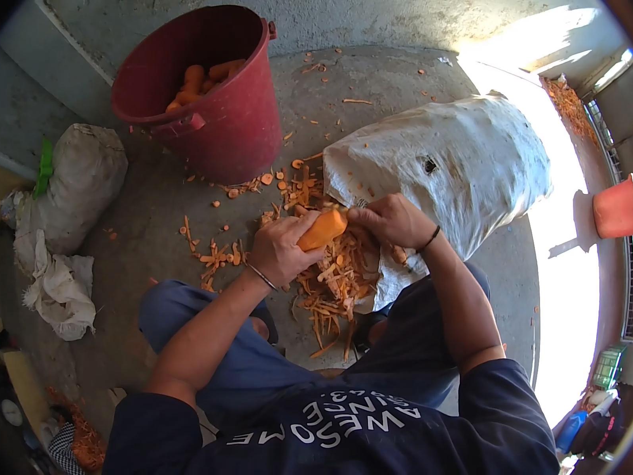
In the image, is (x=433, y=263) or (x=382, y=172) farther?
(x=382, y=172)

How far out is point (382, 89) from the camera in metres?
0.921

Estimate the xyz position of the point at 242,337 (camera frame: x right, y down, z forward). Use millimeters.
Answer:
(-146, 199, 440)

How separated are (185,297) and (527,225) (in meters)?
1.377

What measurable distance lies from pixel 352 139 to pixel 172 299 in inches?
26.60

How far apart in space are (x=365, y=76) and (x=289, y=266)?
1009mm

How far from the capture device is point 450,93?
0.960m

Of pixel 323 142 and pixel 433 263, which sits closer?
pixel 433 263

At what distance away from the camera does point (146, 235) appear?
82.5cm

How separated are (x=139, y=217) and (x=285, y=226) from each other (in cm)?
84.3

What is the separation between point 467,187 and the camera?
0.602 metres

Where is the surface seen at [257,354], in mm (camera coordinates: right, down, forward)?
(-111, 224, 417)

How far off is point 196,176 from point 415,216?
2.699ft

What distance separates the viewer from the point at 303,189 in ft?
2.793

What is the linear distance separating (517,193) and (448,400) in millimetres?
618

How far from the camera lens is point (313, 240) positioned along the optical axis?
37.6cm

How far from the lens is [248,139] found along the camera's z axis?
608mm

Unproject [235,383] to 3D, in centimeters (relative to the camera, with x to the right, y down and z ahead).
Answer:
(-14.2, 26.1, 36.0)

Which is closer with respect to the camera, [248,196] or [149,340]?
[149,340]

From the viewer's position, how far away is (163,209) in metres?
0.841

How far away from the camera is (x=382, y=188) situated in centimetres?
73.3
